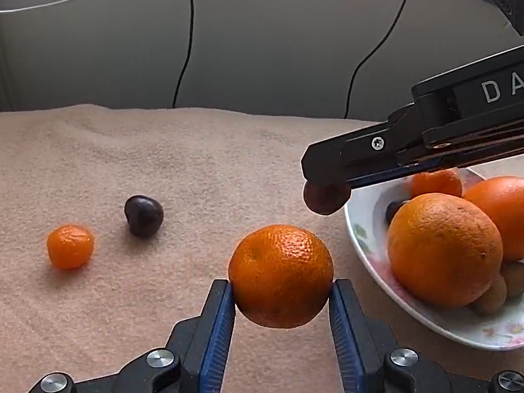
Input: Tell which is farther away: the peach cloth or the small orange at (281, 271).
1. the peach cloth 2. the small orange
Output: 1.
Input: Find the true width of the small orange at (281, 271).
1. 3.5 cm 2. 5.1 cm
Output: 1.
